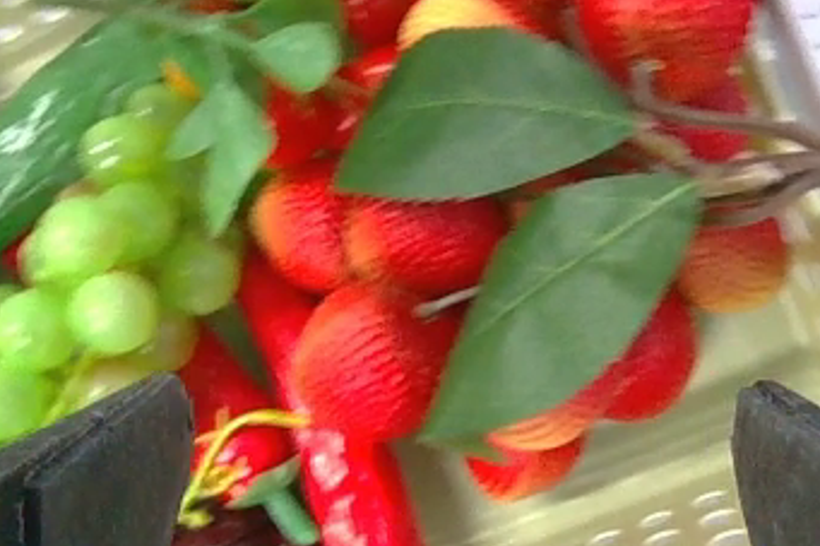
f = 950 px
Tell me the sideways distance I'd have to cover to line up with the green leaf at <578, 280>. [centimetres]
1.8 centimetres to the right.

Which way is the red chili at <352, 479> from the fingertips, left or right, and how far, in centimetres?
Maybe 3.3 centimetres to the left.

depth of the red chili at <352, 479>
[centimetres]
Approximately 23.9 centimetres.

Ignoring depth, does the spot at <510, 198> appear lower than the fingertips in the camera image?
No.

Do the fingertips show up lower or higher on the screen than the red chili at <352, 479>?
The fingertips are higher in the image.

